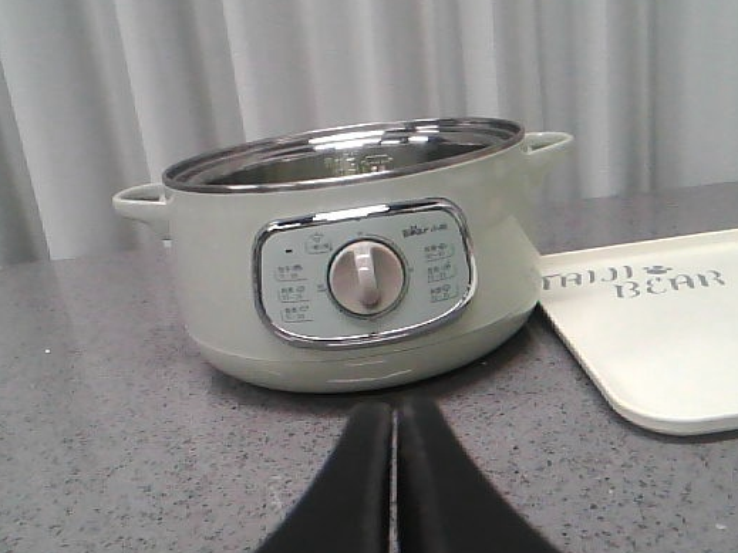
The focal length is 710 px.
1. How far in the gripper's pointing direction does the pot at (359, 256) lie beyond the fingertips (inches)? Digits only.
9.0
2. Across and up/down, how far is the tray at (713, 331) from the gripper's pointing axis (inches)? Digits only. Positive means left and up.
-7.8, -4.6
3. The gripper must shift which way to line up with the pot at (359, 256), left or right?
left
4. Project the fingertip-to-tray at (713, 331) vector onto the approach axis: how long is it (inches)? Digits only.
10.9
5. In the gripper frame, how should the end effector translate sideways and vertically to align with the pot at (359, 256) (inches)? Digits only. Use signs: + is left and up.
0.4, -2.0
